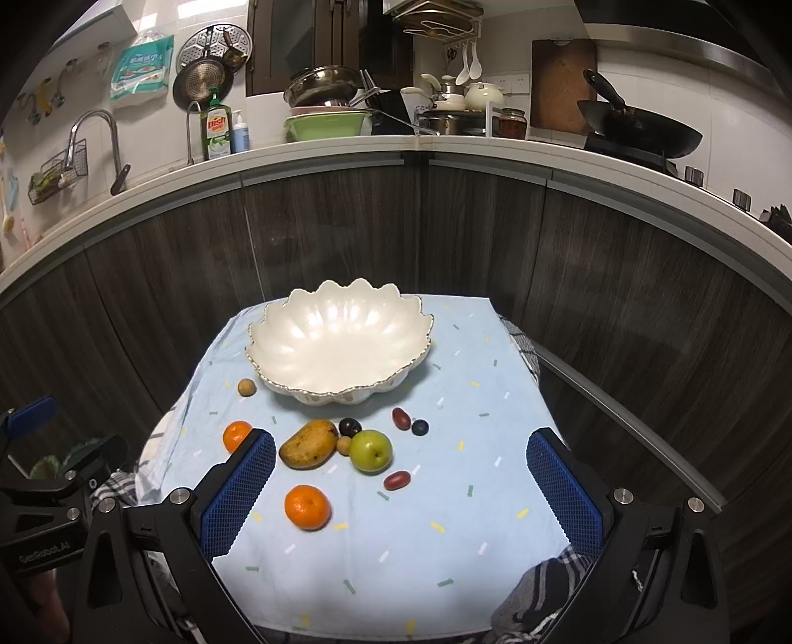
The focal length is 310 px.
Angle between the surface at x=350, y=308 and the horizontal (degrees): 45 degrees
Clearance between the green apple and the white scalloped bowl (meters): 0.043 m
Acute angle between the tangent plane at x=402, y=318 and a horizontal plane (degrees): 52 degrees
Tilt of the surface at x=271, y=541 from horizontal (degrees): 0 degrees
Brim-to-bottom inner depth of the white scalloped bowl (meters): 0.060 m
